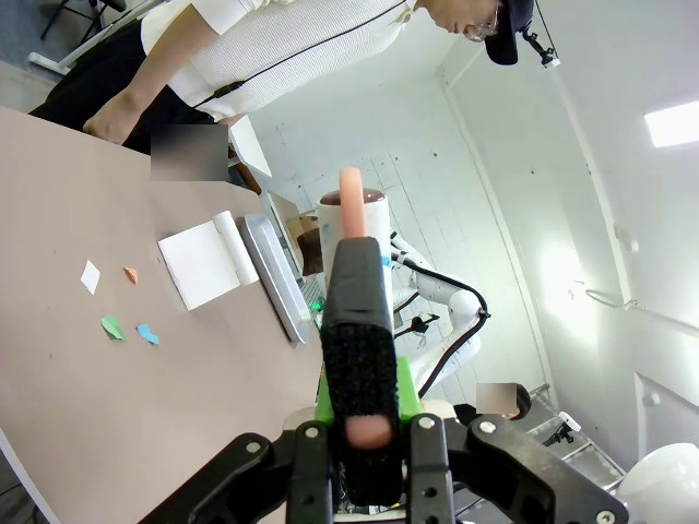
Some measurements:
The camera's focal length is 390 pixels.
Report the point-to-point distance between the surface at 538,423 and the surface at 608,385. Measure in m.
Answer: 1.34 m.
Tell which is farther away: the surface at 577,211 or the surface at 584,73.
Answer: The surface at 577,211.
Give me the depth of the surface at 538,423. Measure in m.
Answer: 3.98 m.
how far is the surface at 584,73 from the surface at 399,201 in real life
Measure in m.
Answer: 2.34 m.
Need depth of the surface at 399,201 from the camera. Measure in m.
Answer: 3.94 m.
